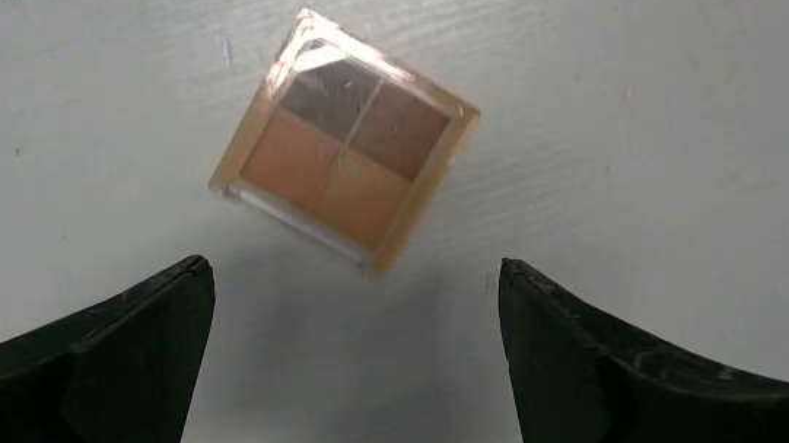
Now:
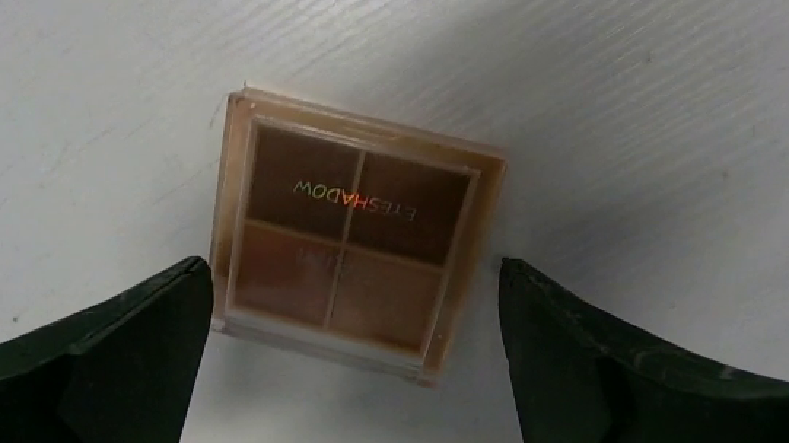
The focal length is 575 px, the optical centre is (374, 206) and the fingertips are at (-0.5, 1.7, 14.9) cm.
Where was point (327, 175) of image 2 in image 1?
[351, 89]
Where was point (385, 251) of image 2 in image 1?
[375, 159]
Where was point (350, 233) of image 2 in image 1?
[353, 139]
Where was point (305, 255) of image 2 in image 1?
[314, 146]
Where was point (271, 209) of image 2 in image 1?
[301, 104]
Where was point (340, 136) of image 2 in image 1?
[369, 64]
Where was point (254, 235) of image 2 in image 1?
[280, 123]
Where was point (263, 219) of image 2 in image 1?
[291, 111]
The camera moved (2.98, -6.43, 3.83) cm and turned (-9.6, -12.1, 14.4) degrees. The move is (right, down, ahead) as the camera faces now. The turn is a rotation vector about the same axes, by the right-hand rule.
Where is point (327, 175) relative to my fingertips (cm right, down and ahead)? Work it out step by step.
In image 1: (351, 89)
Lens distortion: small
Corrected for the turn = (351, 89) rotated by (9.6, 12.1, -14.4) degrees = (431, -22)
Disparity in y = -22 − 175 = -197 px
Pixels from centre = -22 − 206 = -228 px
Depth = (focal length × move down − pixels from centre × move ahead) / disparity = (575 × (-6.43) − (-228) × 3.83) / (-197) = (-3697.25 − (-873.24)) / (-197) = -2824.01 / (-197) = 14.3 cm
Right of the camera = (x − centre x) × depth / focal length = (327 − 374) × 14.3 / 575 = -1.2 cm
Down from the camera = (y − centre y) × depth / focal length = (175 − 206) × 14.3 / 575 = -0.8 cm
From the fingertips = (right, down, depth) − fingertips = (-1.2, -0.8, 14.3) − (-0.5, 1.7, 14.9) = (-0.7, -2.5, -0.6) cm
Between the fingers? no
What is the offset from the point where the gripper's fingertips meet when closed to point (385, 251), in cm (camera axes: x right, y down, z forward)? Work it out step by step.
In image 1: (375, 159)
Lens distortion: small
Corrected for the turn = (375, 159) rotated by (9.6, 12.1, -14.4) degrees = (474, 44)
Disparity in y = 44 − 251 = -207 px
Pixels from centre = 44 − 206 = -162 px
Depth = (focal length × move down − pixels from centre × move ahead) / disparity = (575 × (-6.43) − (-162) × 3.83) / (-207) = (-3697.25 − (-620.46)) / (-207) = -3076.79 / (-207) = 14.9 cm
Right of the camera = (x − centre x) × depth / focal length = (385 − 374) × 14.9 / 575 = 0.3 cm
Down from the camera = (y − centre y) × depth / focal length = (251 − 206) × 14.9 / 575 = 1.2 cm
From the fingertips = (right, down, depth) − fingertips = (0.3, 1.2, 14.9) − (-0.5, 1.7, 14.9) = (0.8, -0.5, 0.0) cm
Between the fingers? yes
